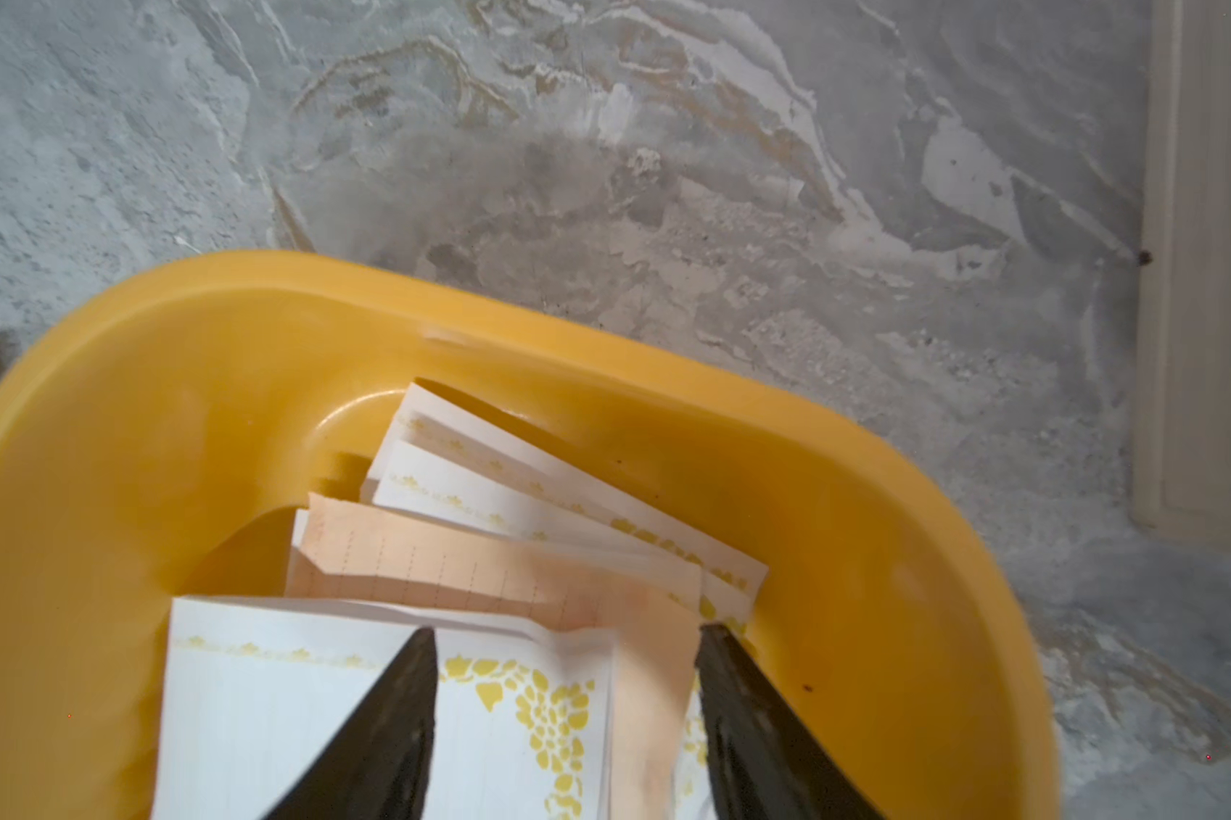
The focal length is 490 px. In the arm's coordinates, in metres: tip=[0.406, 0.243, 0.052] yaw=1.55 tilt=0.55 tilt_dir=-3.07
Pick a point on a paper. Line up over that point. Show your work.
Paper: pixel (477, 575)
Going straight down, the gripper lands at: (581, 616)
Error right in the picture ≈ -0.025 m
Error up in the picture ≈ 0.007 m
Picture right, in the arm's axes = (cos(yaw), sin(yaw)) = (cos(1.55), sin(1.55)) = (0.021, 1.000)
Picture up, in the arm's axes = (-sin(yaw), cos(yaw)) = (-1.000, 0.021)
Move = error right · picture right + error up · picture up = -0.025 · (0.021, 1.000) + 0.007 · (-1.000, 0.021) = (-0.008, -0.025) m
Goal = tip + move = (0.406, 0.243) + (-0.008, -0.025) = (0.398, 0.218) m
Distance to move = √((-0.008)² + (-0.025)²) = 0.026 m
Lined up to begin with (within 0.02 m)? 0.026 ≥ 0.02, so no
